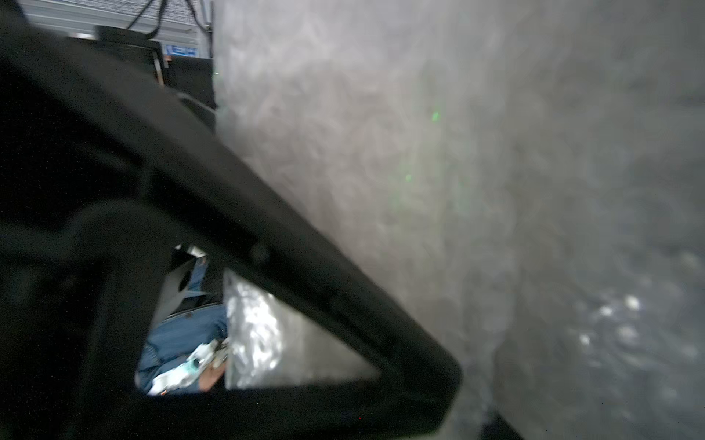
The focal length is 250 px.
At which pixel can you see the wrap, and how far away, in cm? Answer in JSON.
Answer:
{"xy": [481, 415], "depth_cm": 6.1}

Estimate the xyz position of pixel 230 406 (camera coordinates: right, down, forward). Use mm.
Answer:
(-25, 39, 53)

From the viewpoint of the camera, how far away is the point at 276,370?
64mm

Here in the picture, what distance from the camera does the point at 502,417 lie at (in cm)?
6.4

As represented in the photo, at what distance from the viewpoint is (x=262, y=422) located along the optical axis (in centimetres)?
5.2

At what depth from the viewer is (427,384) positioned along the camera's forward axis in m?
0.063

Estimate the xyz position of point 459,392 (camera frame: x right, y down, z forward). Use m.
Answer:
(0.030, 0.043, 0.064)

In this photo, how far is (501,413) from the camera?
6.4cm

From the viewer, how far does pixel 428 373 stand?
6.3 cm

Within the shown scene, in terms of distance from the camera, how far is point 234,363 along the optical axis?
69 mm

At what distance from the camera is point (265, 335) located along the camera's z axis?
0.066m
